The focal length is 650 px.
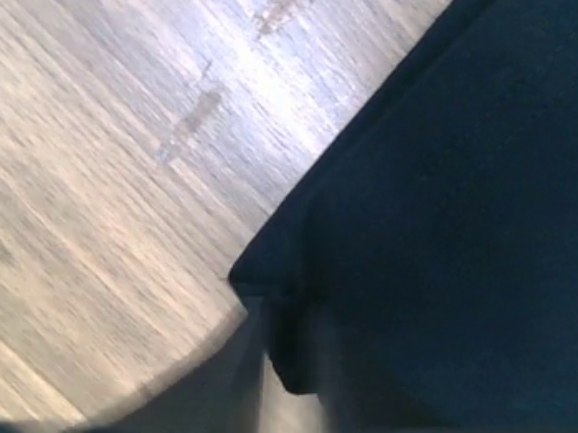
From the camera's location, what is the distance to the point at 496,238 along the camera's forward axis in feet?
0.44

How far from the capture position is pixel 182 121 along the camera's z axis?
14.7 cm

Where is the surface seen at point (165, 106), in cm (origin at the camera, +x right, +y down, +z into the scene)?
(-2.7, -2.5, 14.7)

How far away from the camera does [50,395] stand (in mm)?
185

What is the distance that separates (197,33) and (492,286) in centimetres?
8.4

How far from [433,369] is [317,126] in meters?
0.06

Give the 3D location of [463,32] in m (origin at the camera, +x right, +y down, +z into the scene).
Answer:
(0.034, -0.035, 0.124)

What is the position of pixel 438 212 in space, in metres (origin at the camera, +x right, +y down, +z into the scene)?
(0.032, -0.001, 0.135)

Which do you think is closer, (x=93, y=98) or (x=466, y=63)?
(x=466, y=63)

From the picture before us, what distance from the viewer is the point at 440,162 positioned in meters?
0.13

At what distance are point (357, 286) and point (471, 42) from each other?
0.190 feet

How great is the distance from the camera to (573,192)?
0.415 ft

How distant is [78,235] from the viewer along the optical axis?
0.17m

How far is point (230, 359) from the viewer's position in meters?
0.11

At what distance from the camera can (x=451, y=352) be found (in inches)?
5.72

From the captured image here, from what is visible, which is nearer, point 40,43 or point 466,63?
point 466,63

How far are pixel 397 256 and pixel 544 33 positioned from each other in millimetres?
54

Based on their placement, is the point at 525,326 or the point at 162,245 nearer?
the point at 525,326

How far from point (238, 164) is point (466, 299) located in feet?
0.19

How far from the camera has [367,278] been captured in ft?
0.48
